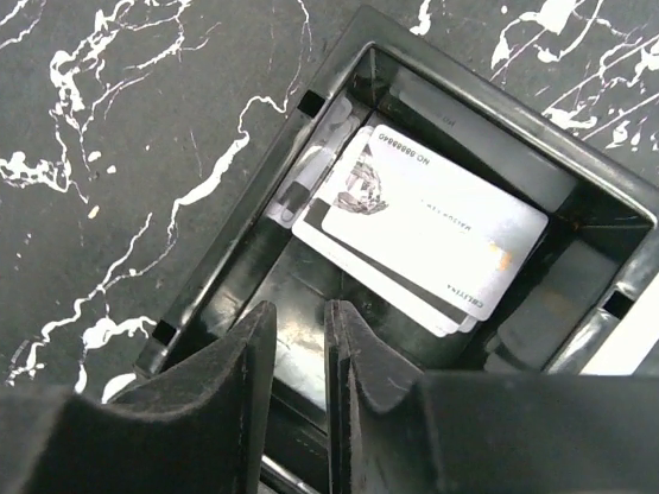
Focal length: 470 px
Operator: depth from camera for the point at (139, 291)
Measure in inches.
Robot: 9.4
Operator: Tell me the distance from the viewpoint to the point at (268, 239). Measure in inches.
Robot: 7.4
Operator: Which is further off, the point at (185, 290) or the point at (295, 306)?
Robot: point at (295, 306)
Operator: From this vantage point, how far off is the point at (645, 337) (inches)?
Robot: 5.4
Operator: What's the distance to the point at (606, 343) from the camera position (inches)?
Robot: 5.5
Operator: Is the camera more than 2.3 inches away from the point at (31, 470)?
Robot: no
